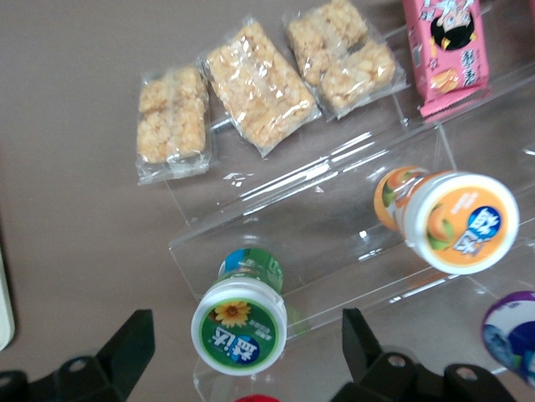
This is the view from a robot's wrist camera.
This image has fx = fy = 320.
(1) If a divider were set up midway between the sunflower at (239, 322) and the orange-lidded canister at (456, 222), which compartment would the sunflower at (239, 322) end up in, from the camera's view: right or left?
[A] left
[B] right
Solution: [A] left
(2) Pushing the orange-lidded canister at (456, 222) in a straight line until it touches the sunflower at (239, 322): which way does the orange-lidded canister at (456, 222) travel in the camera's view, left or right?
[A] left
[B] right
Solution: [A] left
